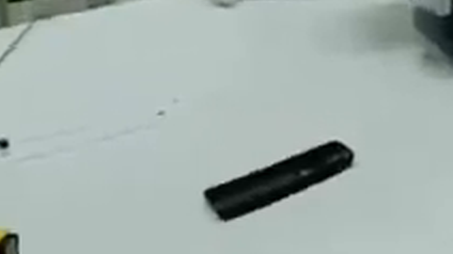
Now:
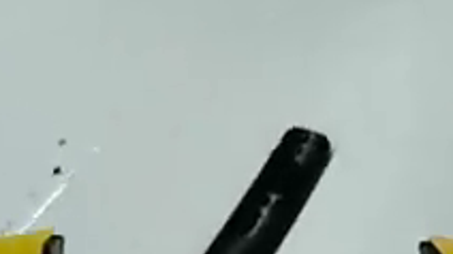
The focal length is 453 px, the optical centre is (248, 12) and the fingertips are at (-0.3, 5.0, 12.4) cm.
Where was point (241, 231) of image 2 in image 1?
[267, 180]
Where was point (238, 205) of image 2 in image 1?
[270, 166]
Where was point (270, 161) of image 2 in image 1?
[307, 152]
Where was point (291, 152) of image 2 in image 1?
[325, 154]
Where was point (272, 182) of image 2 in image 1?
[303, 164]
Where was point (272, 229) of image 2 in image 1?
[287, 186]
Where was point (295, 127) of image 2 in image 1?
[337, 141]
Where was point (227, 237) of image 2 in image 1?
[253, 179]
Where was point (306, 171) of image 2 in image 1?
[330, 167]
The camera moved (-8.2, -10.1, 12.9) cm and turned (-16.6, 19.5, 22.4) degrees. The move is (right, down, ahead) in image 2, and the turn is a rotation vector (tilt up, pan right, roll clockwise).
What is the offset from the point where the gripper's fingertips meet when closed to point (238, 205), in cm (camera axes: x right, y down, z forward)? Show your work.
In image 1: (270, 166)
Lens distortion: large, but it mostly cancels out here
With the camera's turn undone = (270, 166) rotated by (16.6, -19.5, -22.4) degrees = (149, 44)
Shift in y = 44 - 205 = -161 px
Pixels from centre = 44 - 12 = 32 px
Depth = (focal length × move down - pixels from centre × move ahead) / shift = (453 × (-10.1) - 32 × 12.9) / (-161) = (-4575.3 - 412.8) / (-161) = -4988.1 / (-161) = 31.0 cm
Right of the camera ≈ -0.7 cm
Down from the camera ≈ 14.2 cm
From the fingertips = (right, down, depth) - fingertips = (-0.7, 14.2, 31.0) - (-0.3, 5.0, 12.4) = (-0.4, 9.2, 18.6) cm
Is that point where the fingertips would close? no
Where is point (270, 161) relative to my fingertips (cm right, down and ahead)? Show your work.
In image 1: (307, 152)
Lens distortion: small
With the camera's turn undone = (307, 152) rotated by (16.6, -19.5, -22.4) degrees = (177, 17)
Shift in y = 17 - 161 = -144 px
Pixels from centre = 17 - 12 = 5 px
Depth = (focal length × move down - pixels from centre × move ahead) / shift = (453 × (-10.1) - 5 × 12.9) / (-144) = (-4575.3 - 64.5) / (-144) = -4639.8 / (-144) = 32.2 cm
Right of the camera ≈ 1.6 cm
Down from the camera ≈ 11.0 cm
From the fingertips = (right, down, depth) - fingertips = (1.6, 11.0, 32.2) - (-0.3, 5.0, 12.4) = (1.9, 6.0, 19.8) cm
Is that point where the fingertips would close? no
